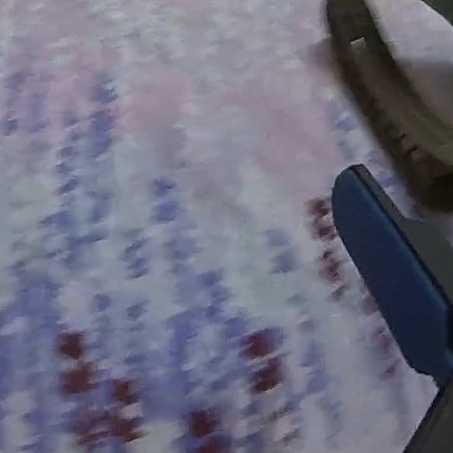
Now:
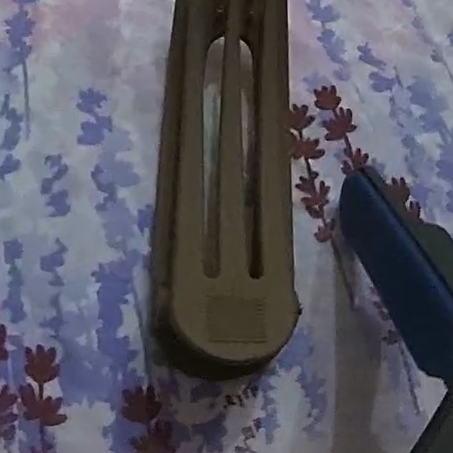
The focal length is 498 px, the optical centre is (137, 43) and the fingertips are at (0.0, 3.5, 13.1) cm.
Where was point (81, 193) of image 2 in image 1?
[157, 259]
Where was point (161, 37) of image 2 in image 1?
[218, 138]
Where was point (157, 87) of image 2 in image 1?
[216, 178]
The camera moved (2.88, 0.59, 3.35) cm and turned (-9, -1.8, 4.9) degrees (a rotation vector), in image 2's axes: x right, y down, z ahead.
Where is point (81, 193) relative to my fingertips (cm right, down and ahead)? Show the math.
Match in image 1: (157, 259)
Lens distortion: significant, but it mostly cancels in the depth
With the camera's turn undone = (157, 259) rotated by (9, 1.8, -4.9) degrees = (185, 169)
Parallax in x = 185 - 81 = 104 px
Pixels from centre = 185 - 137 = 48 px
Depth = (focal length * move right - pixels from centre * move ahead) / parallax = (498 * 2.88 - 48 * 3.35) / 104 = (1434.24 - 160.8) / 104 = 1273.44 / 104 = 12.2 cm
Right of the camera = (x - centre x) * depth / focal length = (81 - 137) * 12.2 / 498 = -1.4 cm
Down from the camera = (y - centre y) * depth / focal length = (193 - 43) * 12.2 / 498 = 3.7 cm
Offset = (right, down, depth) - fingertips = (-1.4, 3.7, 12.2) - (0.0, 3.5, 13.1) = (-1.4, 0.2, -0.9) cm
Between the fingers? yes
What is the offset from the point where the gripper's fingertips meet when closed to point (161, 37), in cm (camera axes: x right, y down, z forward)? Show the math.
Match in image 1: (218, 138)
Lens distortion: small
With the camera's turn undone = (218, 138) rotated by (9, 1.8, -4.9) degrees = (237, 51)
Parallax in x = 237 - 161 = 76 px
Pixels from centre = 237 - 137 = 100 px
Depth = (focal length * move right - pixels from centre * move ahead) / parallax = (498 * 2.88 - 100 * 3.35) / 76 = (1434.24 - 335) / 76 = 1099.24 / 76 = 14.5 cm
Right of the camera = (x - centre x) * depth / focal length = (161 - 137) * 14.5 / 498 = 0.7 cm
Down from the camera = (y - centre y) * depth / focal length = (37 - 43) * 14.5 / 498 = -0.2 cm
Offset = (right, down, depth) - fingertips = (0.7, -0.2, 14.5) - (0.0, 3.5, 13.1) = (0.7, -3.7, 1.4) cm
Between the fingers? no
